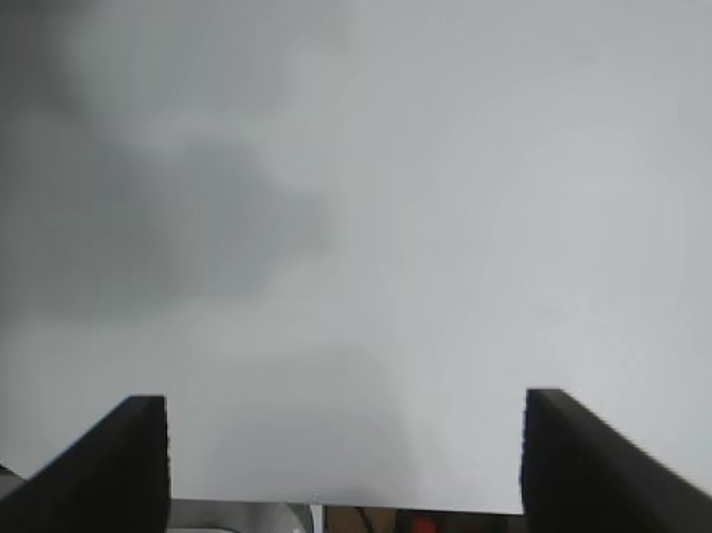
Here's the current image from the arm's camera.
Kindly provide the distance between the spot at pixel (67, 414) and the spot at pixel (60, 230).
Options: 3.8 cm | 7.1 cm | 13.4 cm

7.1 cm

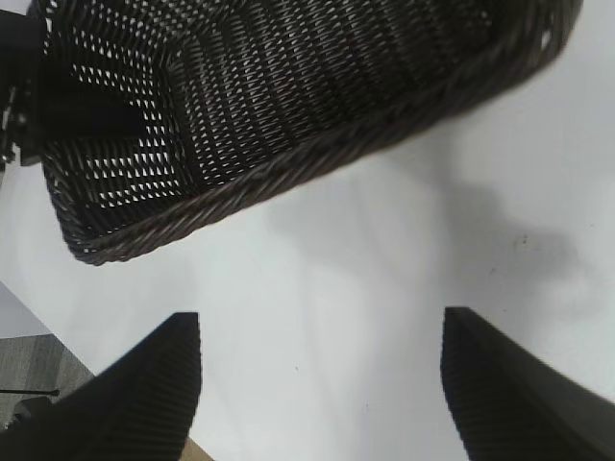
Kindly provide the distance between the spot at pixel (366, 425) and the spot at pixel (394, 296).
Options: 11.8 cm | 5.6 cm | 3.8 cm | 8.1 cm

8.1 cm

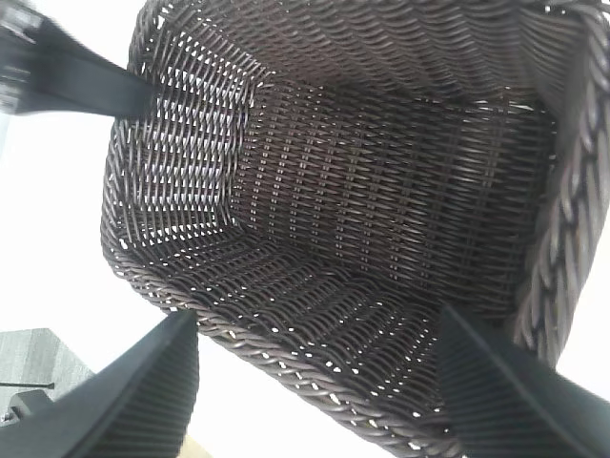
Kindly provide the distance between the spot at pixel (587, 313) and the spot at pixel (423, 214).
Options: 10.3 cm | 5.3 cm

10.3 cm

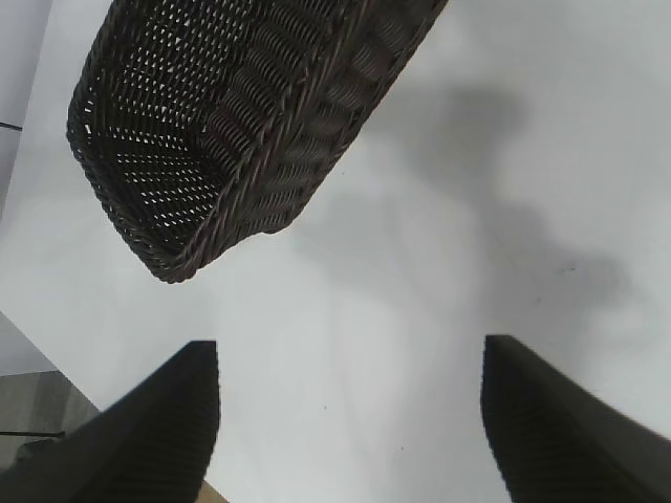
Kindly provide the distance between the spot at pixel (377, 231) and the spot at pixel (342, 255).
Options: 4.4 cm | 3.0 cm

3.0 cm

